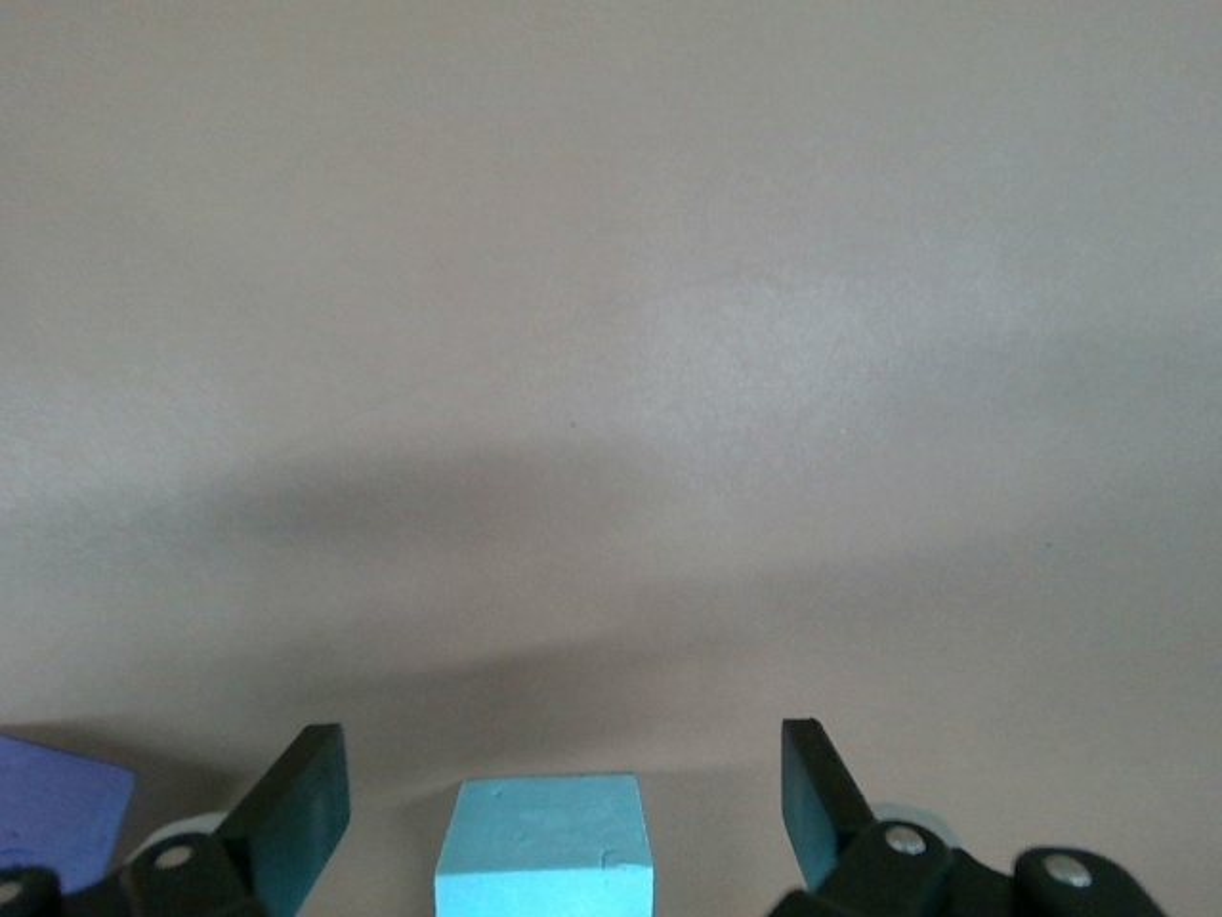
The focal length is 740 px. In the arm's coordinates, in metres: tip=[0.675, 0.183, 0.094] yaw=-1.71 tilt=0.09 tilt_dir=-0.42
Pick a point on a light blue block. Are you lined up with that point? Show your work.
Light blue block: at (537, 845)
Going straight down, the gripper lands at: (575, 621)
Error right in the image ≈ -0.012 m
Error up in the image ≈ -0.058 m
Image right, in the arm's axes = (cos(yaw), sin(yaw)) = (cos(-1.71), sin(-1.71)) = (-0.139, -0.990)
Image up, in the arm's axes = (-sin(yaw), cos(yaw)) = (0.990, -0.139)
Move = error right · image right + error up · image up = -0.012 · (-0.139, -0.990) + (-0.058) · (0.990, -0.139) = (-0.056, 0.020) m
Target = tip + move = (0.675, 0.183) + (-0.056, 0.020) = (0.619, 0.203) m
Length of the move = √((-0.056)² + 0.020²) = 0.059 m
Lined up (within 0.02 m)? 0.059 ≥ 0.02, so no
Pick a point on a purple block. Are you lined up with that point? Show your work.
Purple block: at (62, 801)
Going straight down, the gripper lands at: (575, 621)
Error right in the image ≈ -0.165 m
Error up in the image ≈ -0.049 m
Image right, in the arm's axes = (cos(yaw), sin(yaw)) = (cos(-1.71), sin(-1.71)) = (-0.139, -0.990)
Image up, in the arm's axes = (-sin(yaw), cos(yaw)) = (0.990, -0.139)
Move = error right · image right + error up · image up = -0.165 · (-0.139, -0.990) + (-0.049) · (0.990, -0.139) = (-0.026, 0.170) m
Target = tip + move = (0.675, 0.183) + (-0.026, 0.170) = (0.649, 0.353) m
Length of the move = √((-0.026)² + 0.170²) = 0.172 m
Lined up (within 0.02 m)? 0.172 ≥ 0.02, so no
